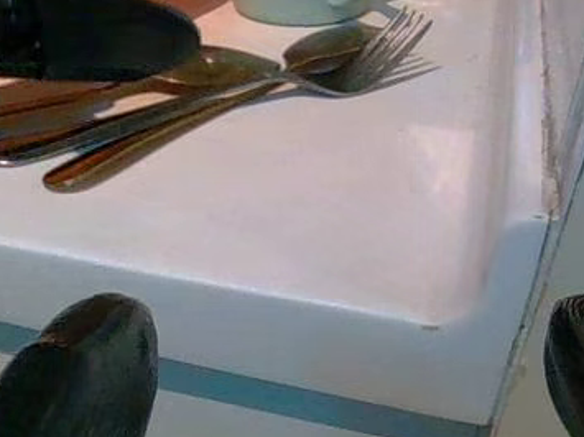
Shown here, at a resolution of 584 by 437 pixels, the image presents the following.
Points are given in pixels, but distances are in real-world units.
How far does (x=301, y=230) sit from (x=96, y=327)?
0.390 ft

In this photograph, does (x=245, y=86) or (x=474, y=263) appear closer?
(x=474, y=263)

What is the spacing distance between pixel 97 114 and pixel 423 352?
6.49 inches

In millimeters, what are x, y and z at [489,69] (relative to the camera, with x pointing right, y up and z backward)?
(86, 65, -294)

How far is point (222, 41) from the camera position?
1.105 ft

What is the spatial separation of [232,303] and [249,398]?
5.7 centimetres

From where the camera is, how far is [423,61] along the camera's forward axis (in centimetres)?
30.8

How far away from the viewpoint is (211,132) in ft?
0.83

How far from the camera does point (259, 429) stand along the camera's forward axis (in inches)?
9.13

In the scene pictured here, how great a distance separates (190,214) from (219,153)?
4.0 centimetres

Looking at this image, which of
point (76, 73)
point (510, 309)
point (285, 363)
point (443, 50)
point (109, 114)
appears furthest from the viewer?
point (443, 50)

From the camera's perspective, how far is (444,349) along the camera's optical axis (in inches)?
6.65

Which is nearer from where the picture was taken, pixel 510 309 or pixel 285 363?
pixel 510 309

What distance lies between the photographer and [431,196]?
214 millimetres

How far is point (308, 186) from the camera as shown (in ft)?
0.72

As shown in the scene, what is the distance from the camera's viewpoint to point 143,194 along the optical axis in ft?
0.71

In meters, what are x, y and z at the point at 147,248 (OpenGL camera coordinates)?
(-0.042, -0.009, -0.193)

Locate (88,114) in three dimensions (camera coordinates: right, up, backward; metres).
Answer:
(-0.081, 0.041, -0.266)

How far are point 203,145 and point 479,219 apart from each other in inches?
4.14

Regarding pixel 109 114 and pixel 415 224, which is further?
pixel 109 114

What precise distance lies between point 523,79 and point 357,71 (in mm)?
96

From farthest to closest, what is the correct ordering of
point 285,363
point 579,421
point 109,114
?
point 109,114, point 285,363, point 579,421

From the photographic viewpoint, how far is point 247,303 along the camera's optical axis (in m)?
0.18
